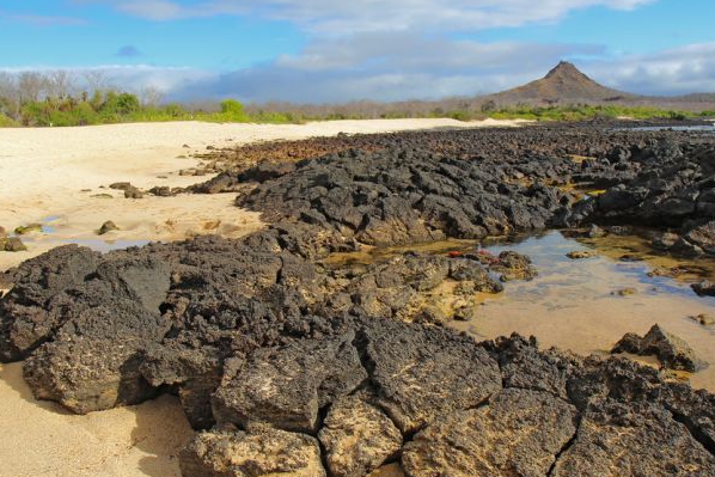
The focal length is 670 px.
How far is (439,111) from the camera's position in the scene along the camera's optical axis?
7868 centimetres

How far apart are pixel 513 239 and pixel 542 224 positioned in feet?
4.56

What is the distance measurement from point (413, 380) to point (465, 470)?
2.24ft

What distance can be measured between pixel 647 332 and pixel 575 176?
14322 mm

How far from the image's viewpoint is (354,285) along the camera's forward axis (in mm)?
7530

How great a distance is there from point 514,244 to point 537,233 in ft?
3.98

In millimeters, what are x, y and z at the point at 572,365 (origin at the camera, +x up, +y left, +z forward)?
(-928, -1572, 4872)

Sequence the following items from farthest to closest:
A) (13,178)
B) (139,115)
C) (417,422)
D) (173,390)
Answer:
(139,115) → (13,178) → (173,390) → (417,422)

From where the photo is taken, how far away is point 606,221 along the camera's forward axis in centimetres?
1340

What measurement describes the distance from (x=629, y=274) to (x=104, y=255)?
711 centimetres

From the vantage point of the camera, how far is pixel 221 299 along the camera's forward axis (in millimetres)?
5484

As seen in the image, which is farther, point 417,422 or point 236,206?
point 236,206

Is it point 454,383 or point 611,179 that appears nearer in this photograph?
point 454,383

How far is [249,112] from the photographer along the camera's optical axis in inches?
2521

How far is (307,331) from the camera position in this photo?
4.85 meters

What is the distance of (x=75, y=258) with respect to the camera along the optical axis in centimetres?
646

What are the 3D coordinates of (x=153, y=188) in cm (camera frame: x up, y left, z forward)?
(126, 511, 1689)

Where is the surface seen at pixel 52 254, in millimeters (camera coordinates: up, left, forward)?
(-154, 3047, 6761)

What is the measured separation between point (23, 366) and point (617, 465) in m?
4.12

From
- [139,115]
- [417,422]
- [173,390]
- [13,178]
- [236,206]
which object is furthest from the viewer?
[139,115]

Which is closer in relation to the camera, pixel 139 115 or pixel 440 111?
pixel 139 115

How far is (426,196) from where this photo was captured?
13150mm

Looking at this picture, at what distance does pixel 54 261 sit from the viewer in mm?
6469
